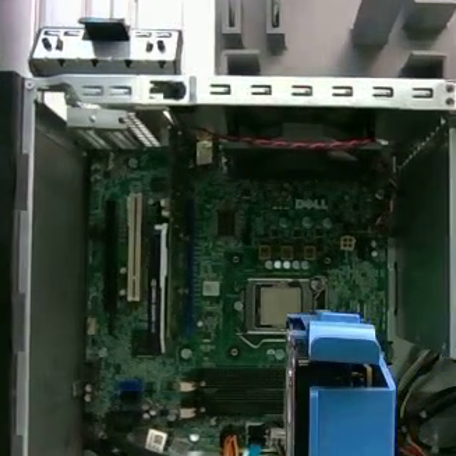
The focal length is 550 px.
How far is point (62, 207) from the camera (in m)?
0.400
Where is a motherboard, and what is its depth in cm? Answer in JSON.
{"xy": [218, 239], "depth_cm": 44.9}
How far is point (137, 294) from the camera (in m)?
0.433
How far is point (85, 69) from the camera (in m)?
0.336
